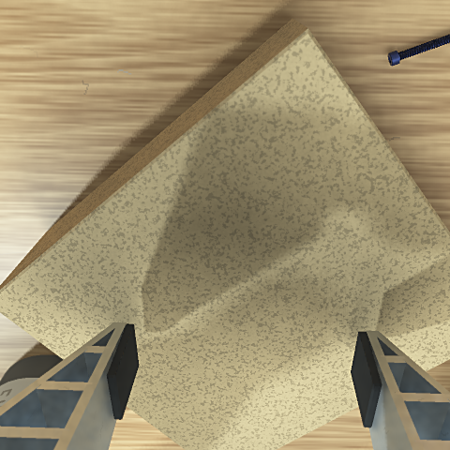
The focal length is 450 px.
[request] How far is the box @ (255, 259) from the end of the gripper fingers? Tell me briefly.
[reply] Roughly 1.2 inches.
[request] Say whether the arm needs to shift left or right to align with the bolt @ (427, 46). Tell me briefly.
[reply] I'd say right.
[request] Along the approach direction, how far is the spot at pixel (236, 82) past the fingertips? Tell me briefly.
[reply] Still 0.9 inches.
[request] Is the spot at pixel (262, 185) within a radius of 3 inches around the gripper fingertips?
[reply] Yes.
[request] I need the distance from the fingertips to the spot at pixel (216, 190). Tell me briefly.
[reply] It's 2.0 inches.
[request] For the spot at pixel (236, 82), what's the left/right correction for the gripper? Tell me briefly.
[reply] 0.1 inches left.
